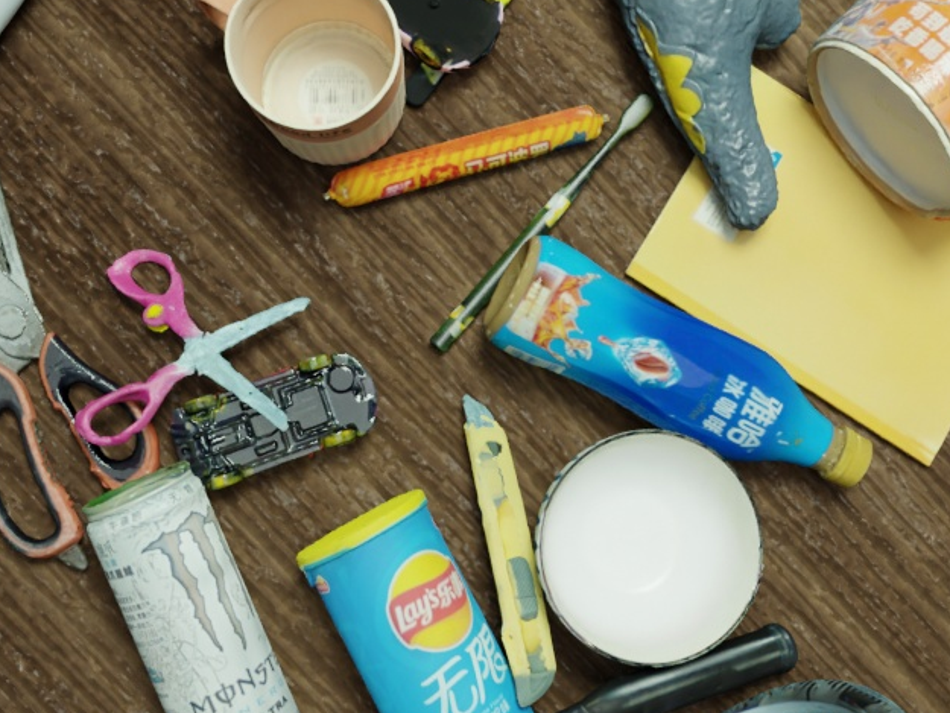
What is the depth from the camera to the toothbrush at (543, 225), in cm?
77.2
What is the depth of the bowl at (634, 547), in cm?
72.8
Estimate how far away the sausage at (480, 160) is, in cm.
76.6
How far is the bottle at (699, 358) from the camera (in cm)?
74.3
